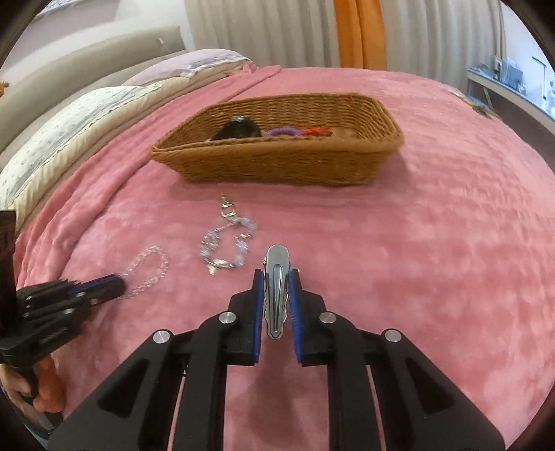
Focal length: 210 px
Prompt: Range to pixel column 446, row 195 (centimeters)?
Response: 17.4 cm

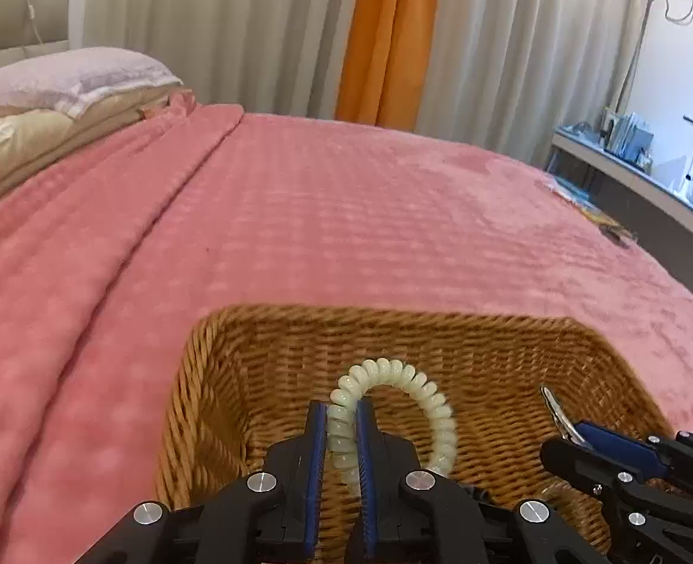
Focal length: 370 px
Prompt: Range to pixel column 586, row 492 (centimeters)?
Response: 11.1 cm

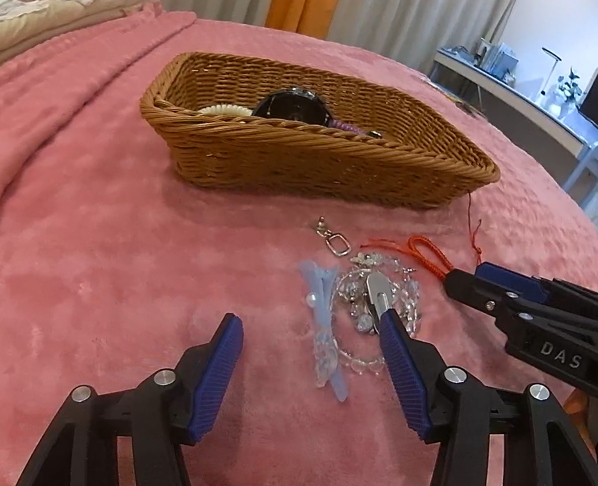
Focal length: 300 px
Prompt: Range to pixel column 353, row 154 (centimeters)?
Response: 16.5 cm

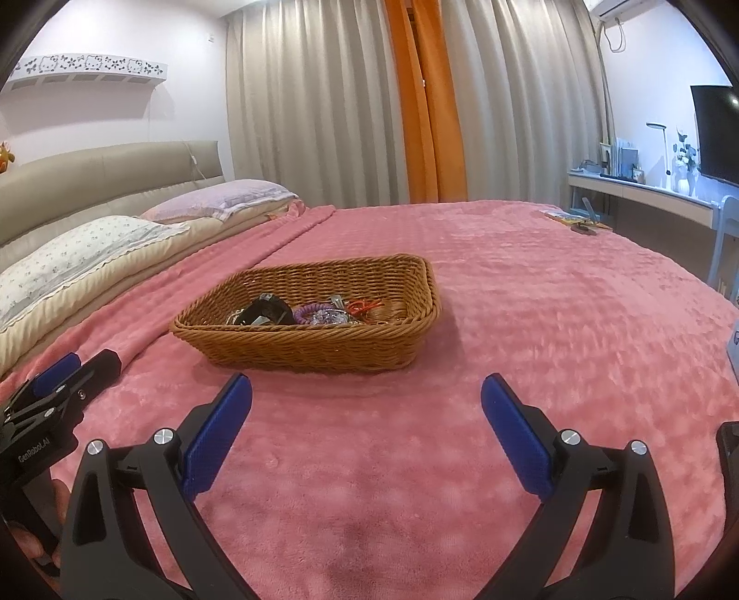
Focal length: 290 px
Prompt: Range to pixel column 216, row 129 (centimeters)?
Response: 168.0 cm

